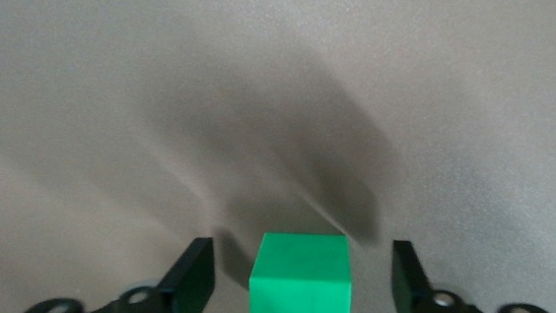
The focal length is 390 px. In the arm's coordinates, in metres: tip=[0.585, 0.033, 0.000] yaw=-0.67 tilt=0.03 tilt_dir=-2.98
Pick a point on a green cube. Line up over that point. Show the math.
Green cube: at (301, 296)
Where the gripper would land: (303, 272)
Offset right in the picture ≈ 0.004 m
Offset up in the picture ≈ 0.013 m (measured parallel to the ground, though from here the point appears below the landing spot)
Picture right, in the arm's axes = (cos(yaw), sin(yaw)) = (cos(-0.67), sin(-0.67)) = (0.784, -0.621)
Picture up, in the arm's axes = (-sin(yaw), cos(yaw)) = (0.621, 0.784)
Move = offset right × picture right + offset up × picture up = 0.004 × (0.784, -0.621) + 0.013 × (0.621, 0.784) = (0.011, 0.008) m
Target = tip + move = (0.585, 0.033) + (0.011, 0.008) = (0.596, 0.041) m
Length of the move = √(0.011² + 0.008²) = 0.014 m
Lined up before the move (within 0.02 m)? 0.014 < 0.02, so yes
